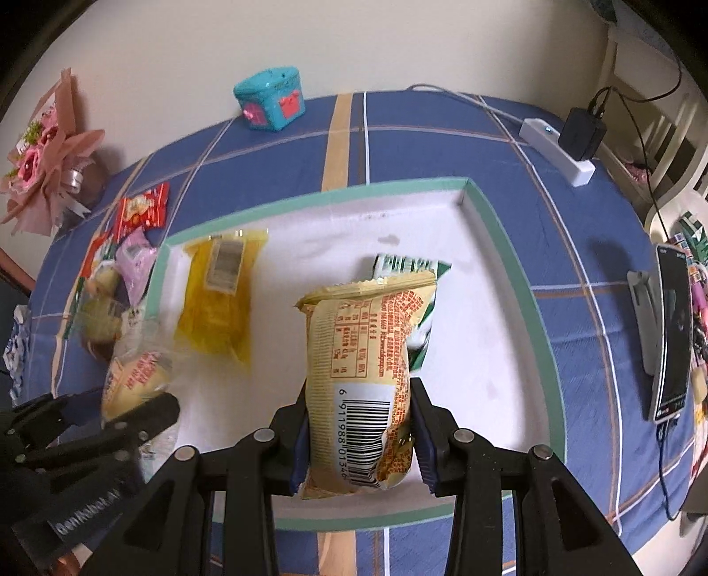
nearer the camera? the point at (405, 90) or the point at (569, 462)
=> the point at (569, 462)
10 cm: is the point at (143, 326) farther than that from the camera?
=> yep
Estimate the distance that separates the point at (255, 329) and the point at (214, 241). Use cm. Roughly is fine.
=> 7 cm
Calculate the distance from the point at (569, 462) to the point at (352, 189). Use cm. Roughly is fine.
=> 27 cm
